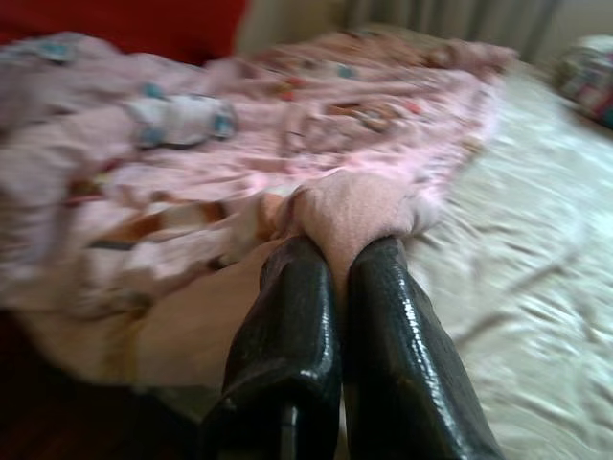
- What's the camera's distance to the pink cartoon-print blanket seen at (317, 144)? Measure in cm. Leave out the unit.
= 66.4
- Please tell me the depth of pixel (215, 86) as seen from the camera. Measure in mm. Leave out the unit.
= 806
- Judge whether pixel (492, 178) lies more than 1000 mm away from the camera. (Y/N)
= N
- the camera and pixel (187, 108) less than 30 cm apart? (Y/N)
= N
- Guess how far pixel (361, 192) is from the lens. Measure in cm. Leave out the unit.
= 8.9
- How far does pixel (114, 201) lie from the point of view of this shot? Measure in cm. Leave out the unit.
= 50.6
